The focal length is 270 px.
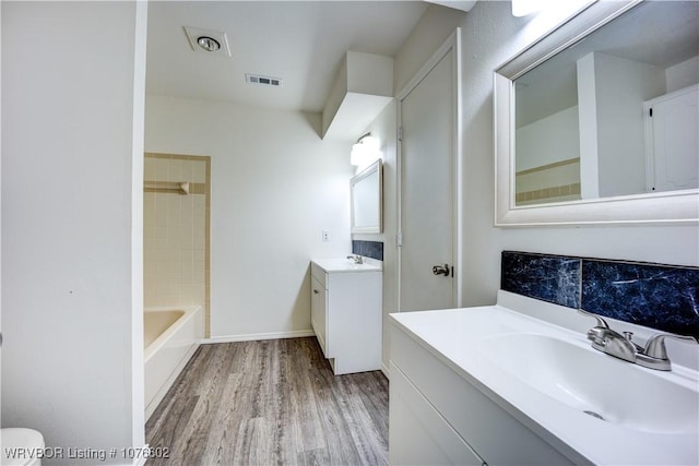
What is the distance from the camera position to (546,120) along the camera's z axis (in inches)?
35.6

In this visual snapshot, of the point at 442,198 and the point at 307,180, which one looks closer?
the point at 442,198

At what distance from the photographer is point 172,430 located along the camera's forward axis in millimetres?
1520

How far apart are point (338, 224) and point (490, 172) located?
2.08 metres

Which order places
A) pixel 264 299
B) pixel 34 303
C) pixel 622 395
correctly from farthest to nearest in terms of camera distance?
pixel 264 299, pixel 34 303, pixel 622 395

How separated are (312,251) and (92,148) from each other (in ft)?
6.77

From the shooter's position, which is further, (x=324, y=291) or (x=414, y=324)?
(x=324, y=291)

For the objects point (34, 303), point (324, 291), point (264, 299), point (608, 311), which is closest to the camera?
point (608, 311)

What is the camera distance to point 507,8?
104 cm

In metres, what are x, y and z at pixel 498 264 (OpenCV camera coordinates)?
(0.60, 0.13, 1.08)

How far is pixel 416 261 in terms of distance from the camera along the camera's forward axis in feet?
5.69

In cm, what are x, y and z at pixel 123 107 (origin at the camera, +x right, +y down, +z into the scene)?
(-97, -54, 115)

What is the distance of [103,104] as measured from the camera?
1140 millimetres

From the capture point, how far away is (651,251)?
2.09 ft

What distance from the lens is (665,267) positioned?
0.61 meters

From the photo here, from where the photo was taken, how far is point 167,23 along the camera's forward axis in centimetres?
170

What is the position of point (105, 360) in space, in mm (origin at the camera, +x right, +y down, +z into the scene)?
(-1033, 541, 1137)

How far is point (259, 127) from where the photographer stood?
112 inches

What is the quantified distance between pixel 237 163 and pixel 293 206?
0.72 metres

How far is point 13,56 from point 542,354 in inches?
87.1

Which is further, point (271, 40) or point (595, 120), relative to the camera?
point (271, 40)

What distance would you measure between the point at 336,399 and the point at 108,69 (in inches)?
84.7

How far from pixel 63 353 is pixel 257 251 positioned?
1.78 metres
